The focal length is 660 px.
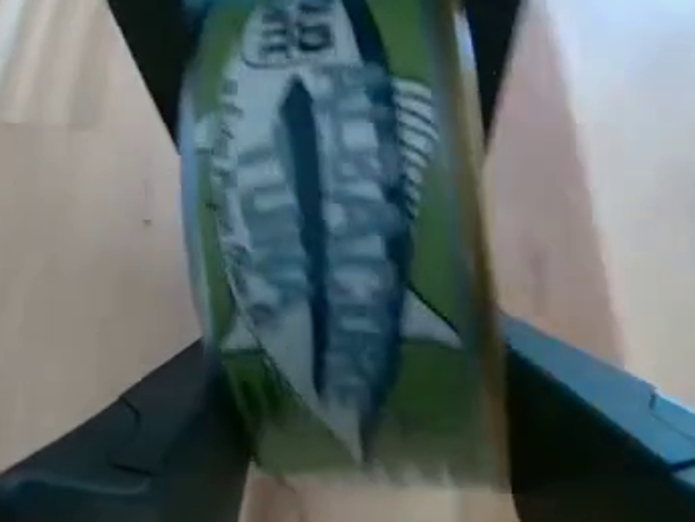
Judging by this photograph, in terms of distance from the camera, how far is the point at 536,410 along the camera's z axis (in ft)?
0.278

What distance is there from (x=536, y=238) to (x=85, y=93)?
12.7 centimetres

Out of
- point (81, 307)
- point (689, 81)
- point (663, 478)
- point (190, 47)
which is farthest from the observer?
point (689, 81)

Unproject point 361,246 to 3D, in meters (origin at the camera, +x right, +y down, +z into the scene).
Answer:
(0.001, -0.002, 0.070)

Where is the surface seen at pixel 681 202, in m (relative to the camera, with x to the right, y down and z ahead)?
(0.091, -0.016, 0.183)

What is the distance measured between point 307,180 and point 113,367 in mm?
94

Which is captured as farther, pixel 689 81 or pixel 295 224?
pixel 689 81

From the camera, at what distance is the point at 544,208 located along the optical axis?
0.177 meters

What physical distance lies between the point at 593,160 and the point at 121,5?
143mm

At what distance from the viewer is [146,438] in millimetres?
64

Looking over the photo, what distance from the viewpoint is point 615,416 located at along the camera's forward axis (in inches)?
2.82

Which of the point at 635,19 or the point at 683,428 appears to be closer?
the point at 683,428

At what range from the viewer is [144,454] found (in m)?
0.061

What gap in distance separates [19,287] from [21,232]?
1.4 cm

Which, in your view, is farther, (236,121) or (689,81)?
(689,81)

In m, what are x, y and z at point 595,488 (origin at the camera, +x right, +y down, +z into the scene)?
(0.026, 0.024, 0.072)

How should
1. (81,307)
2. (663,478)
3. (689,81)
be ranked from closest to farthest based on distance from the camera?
1. (663,478)
2. (81,307)
3. (689,81)

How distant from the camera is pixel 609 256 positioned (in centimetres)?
17.3

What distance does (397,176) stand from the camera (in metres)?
0.068

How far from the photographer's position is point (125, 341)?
5.79 inches

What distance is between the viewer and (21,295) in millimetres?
148

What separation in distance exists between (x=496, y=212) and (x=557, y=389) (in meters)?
0.100
